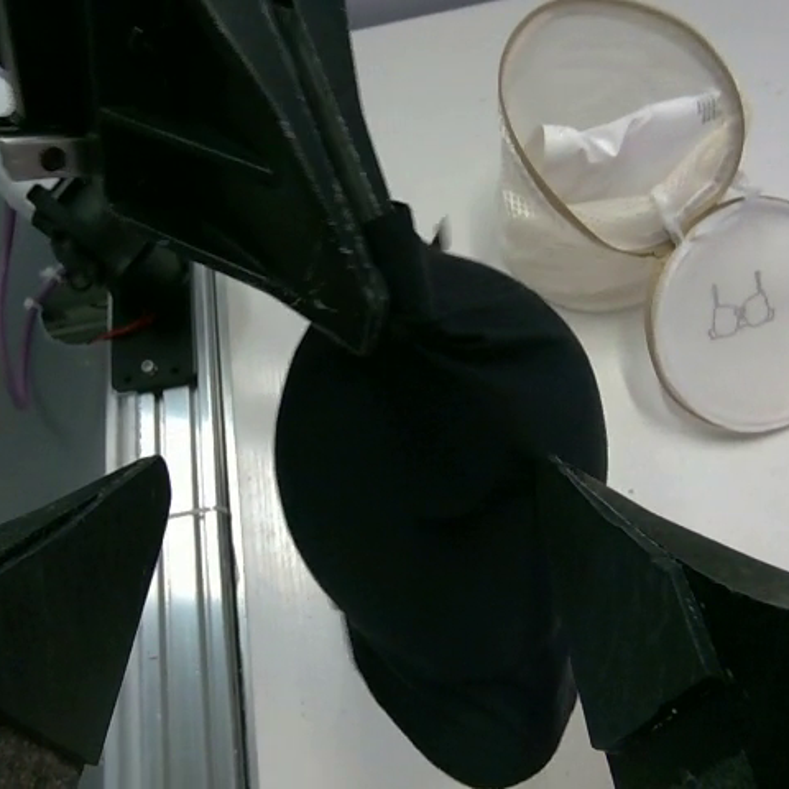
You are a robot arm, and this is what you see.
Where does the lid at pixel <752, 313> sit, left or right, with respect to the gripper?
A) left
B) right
B) right
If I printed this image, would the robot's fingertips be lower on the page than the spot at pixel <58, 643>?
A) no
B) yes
A) no
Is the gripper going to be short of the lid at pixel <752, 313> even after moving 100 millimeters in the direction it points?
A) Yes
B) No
A) Yes
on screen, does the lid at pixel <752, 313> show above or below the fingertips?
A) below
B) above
B) above
